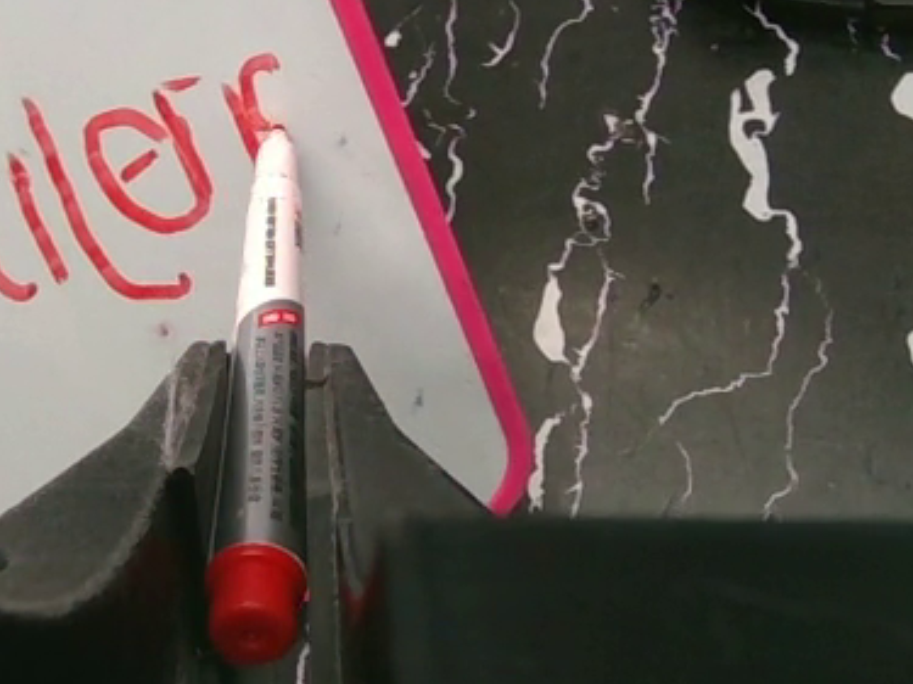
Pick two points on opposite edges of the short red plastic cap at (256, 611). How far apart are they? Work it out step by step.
Actual size ≈ 1.1 cm
Edges: (256, 544), (256, 663)
Size in the image = 663 − 544 = 119 px
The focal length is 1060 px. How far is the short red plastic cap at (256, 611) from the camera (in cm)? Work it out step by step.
Depth = focal length × actual size ÷ size in the image = 1060 × 1.1 ÷ 119 = 9.8 cm
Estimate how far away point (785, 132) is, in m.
0.31
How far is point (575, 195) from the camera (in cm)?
32.4
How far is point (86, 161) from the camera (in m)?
0.22
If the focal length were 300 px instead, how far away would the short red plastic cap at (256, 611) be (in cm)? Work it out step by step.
Depth = focal length × actual size ÷ size in the image = 300 × 1.1 ÷ 119 = 2.8 cm
